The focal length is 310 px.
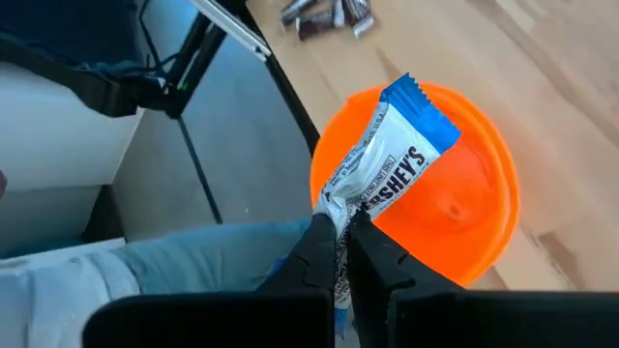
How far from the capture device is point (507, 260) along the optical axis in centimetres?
27.9

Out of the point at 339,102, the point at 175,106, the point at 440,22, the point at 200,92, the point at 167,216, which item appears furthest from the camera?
the point at 167,216

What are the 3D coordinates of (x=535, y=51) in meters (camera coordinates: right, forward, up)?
(0.183, 0.259, 0.102)

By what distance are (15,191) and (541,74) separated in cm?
350.2

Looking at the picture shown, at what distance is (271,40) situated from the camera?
0.467 m

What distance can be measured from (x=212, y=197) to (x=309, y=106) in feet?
5.676

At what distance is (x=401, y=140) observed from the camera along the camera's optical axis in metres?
0.098

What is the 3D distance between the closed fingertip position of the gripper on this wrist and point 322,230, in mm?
21

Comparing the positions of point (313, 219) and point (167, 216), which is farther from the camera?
point (167, 216)

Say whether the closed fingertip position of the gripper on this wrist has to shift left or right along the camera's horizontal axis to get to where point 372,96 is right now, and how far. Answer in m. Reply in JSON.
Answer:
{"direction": "right", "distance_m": 0.032}

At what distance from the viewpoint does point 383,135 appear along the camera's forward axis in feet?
0.323

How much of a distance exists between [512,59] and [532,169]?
0.097 m

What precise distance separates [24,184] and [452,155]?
330.4cm

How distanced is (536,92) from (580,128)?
0.043 meters

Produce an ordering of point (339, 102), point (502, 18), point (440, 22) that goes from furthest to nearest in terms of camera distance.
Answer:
point (339, 102), point (440, 22), point (502, 18)

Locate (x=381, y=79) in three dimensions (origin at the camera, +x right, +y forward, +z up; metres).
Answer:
(0.074, 0.352, 0.107)

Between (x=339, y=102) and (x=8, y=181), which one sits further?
(x=8, y=181)

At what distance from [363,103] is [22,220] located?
3706 millimetres

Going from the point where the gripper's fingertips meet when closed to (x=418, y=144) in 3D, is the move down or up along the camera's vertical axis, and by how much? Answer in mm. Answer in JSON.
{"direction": "up", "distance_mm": 28}

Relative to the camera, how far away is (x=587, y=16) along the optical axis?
237 millimetres

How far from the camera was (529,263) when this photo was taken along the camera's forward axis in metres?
0.268

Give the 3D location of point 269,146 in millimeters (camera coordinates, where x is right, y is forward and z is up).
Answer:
(-242, 1632, 146)

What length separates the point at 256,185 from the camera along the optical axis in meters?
1.712

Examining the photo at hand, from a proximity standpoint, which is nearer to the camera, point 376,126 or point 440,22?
point 376,126

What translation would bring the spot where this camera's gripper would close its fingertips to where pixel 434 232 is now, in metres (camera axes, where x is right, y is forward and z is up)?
(0.105, 0.196, -0.038)

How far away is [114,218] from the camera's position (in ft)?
10.472

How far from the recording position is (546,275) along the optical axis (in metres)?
0.261
